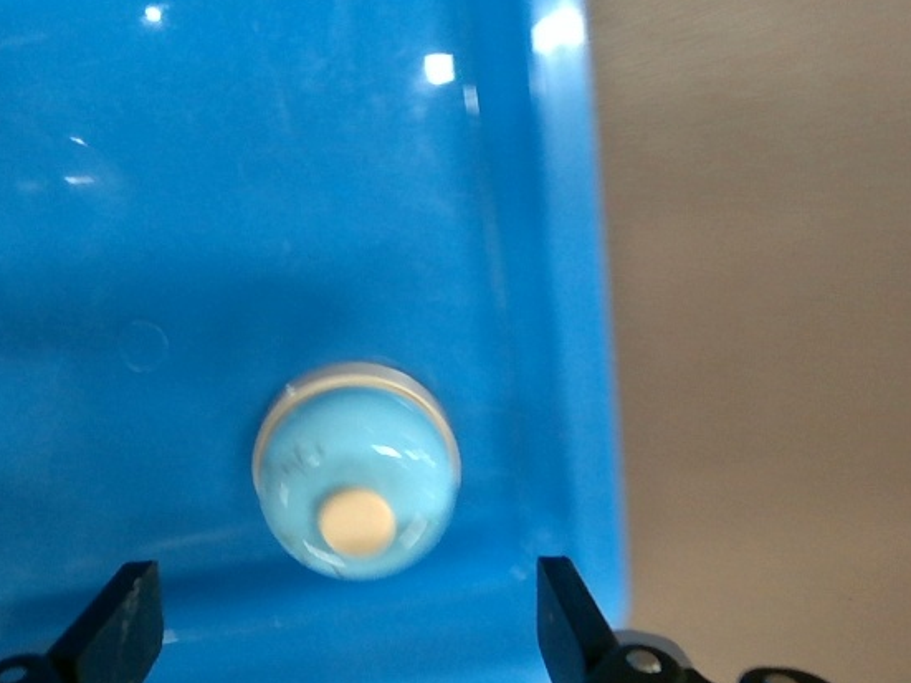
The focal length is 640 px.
The blue bell at <356, 468> has a depth from the camera of 17.9 cm.
Edge to edge, the blue bell at <356, 468> spans 6.2 cm.
